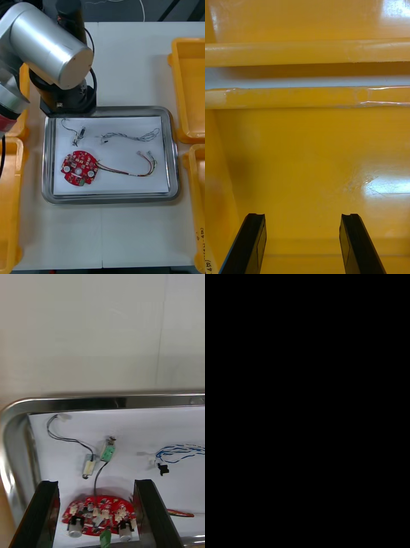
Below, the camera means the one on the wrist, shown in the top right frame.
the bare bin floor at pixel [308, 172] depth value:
22.8 centimetres.
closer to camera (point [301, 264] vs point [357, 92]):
Point [357, 92].
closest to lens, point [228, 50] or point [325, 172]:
Point [228, 50].
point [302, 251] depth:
28.6 centimetres.
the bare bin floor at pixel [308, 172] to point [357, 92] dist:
13.3 centimetres.
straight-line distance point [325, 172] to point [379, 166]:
7.3 centimetres.
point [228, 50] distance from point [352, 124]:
14.8 centimetres.
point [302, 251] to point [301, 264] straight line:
1.9 centimetres.
